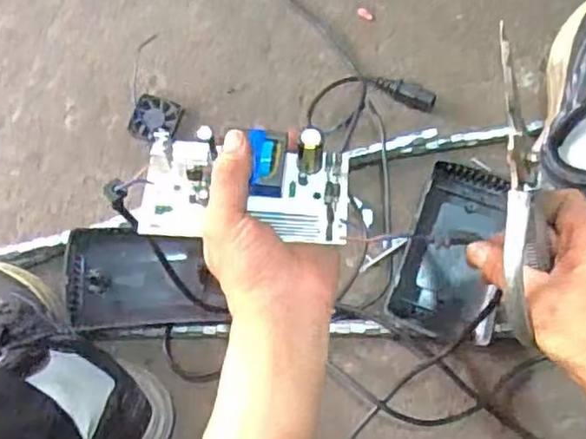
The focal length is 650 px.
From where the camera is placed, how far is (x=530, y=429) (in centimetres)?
61.8

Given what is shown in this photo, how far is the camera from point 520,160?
0.373 meters

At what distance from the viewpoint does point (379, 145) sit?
0.680m

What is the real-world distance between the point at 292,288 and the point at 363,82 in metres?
0.387

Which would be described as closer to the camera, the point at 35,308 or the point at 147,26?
the point at 35,308

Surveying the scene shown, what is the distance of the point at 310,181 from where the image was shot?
0.450m

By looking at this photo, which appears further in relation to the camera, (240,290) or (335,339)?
(335,339)

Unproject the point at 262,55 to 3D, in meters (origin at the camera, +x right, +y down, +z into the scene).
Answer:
(-0.035, -0.189, 0.754)

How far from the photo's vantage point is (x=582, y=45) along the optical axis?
2.119 ft

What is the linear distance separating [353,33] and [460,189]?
233mm

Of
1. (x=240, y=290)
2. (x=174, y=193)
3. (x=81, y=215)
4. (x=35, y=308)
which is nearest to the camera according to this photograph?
(x=240, y=290)

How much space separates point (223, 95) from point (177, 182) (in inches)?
12.42

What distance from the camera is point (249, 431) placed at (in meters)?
0.359

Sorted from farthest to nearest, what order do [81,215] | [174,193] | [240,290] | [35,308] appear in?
1. [81,215]
2. [35,308]
3. [174,193]
4. [240,290]

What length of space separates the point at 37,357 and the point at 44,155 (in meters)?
0.278

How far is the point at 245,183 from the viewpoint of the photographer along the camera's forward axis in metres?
0.395

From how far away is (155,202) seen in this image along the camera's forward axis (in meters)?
0.439

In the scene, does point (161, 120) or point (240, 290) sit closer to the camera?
point (240, 290)

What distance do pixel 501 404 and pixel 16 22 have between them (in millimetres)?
688

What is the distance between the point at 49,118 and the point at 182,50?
0.550 ft

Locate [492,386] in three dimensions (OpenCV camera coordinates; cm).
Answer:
(19.4, 16.2, 62.8)

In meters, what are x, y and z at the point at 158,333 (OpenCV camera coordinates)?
(-0.135, 0.115, 0.662)

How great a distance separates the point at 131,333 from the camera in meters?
0.657
